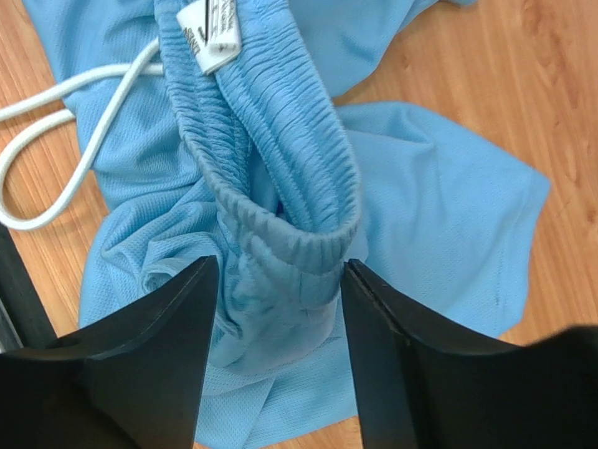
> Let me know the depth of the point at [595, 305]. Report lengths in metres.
Roughly 0.313 metres from the viewpoint.
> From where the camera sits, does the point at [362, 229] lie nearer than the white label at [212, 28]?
no
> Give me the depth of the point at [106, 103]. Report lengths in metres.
Somewhere near 0.206 metres.
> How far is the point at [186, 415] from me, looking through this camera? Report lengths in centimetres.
It's about 10.8 centimetres away.
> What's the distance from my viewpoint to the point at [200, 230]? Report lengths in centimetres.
Somewhere near 20.3 centimetres.
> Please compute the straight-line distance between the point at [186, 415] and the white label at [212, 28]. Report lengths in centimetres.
roughly 16.4 centimetres
